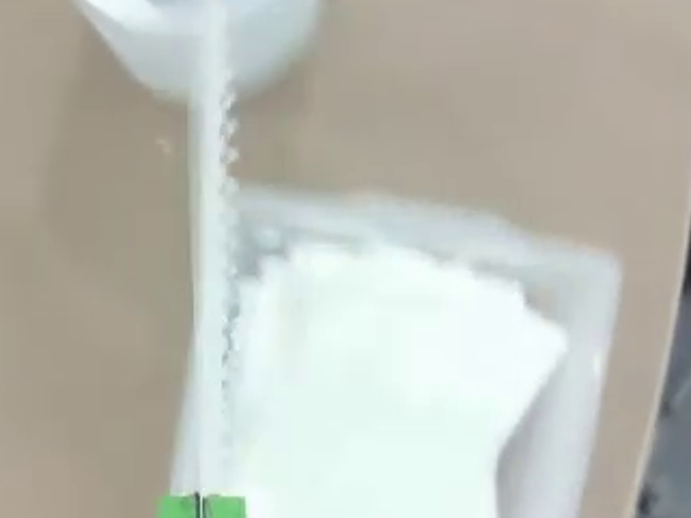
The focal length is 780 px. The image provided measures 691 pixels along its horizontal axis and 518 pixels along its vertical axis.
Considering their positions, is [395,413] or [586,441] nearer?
[586,441]

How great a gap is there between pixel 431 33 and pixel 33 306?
0.978ft

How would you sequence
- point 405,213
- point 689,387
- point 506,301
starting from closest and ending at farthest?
point 506,301 → point 405,213 → point 689,387

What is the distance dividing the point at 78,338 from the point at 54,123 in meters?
0.135

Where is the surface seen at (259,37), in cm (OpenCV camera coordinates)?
(-4.3, -11.7, 39.8)

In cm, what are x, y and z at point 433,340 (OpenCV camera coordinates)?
(5.0, 4.5, 43.7)

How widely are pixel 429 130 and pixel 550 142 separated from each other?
0.076 m

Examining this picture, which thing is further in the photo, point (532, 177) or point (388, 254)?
point (532, 177)

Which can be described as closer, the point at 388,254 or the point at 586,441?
the point at 586,441

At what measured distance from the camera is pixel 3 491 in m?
0.439

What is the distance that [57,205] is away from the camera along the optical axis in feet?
1.495

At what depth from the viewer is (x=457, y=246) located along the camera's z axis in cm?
42.2

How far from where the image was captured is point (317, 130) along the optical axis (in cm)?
46.9

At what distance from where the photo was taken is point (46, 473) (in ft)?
1.451

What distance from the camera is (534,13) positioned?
0.486 meters

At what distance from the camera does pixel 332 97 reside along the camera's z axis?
0.471 meters

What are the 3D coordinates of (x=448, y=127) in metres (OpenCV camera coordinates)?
(0.063, -0.081, 0.474)

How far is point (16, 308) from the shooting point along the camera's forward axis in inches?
17.68

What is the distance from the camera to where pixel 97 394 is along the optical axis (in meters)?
0.448

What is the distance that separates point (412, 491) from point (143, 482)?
16.1 centimetres

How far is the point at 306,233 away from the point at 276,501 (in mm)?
157

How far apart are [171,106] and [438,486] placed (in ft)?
0.909

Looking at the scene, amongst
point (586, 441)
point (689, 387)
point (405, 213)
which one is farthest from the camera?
point (689, 387)
